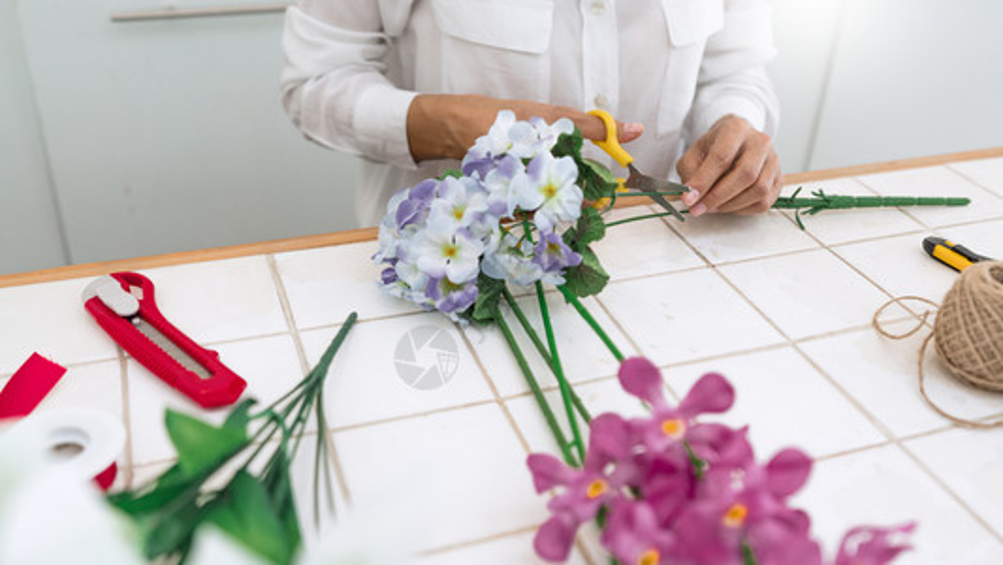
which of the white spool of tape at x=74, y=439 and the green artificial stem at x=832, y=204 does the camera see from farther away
the green artificial stem

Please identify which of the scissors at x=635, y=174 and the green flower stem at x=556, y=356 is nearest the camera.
the green flower stem

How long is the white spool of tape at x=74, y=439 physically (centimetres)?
8 centimetres

